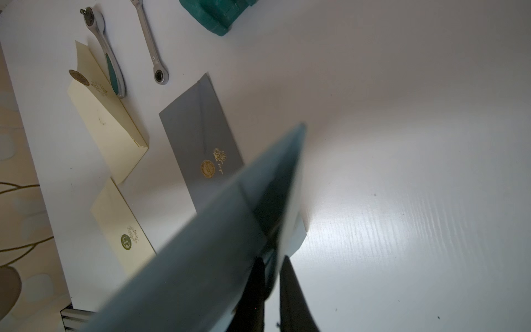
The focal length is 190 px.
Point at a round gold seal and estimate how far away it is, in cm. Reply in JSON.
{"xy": [207, 166], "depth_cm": 27.9}
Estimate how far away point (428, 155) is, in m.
0.181
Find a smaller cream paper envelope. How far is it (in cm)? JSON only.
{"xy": [113, 130], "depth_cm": 35.2}
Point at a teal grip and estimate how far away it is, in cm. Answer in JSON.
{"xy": [109, 65], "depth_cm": 32.3}
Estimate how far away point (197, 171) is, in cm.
28.7
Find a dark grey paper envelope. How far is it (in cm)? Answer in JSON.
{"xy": [192, 118], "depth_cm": 28.0}
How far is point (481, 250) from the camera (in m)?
0.174
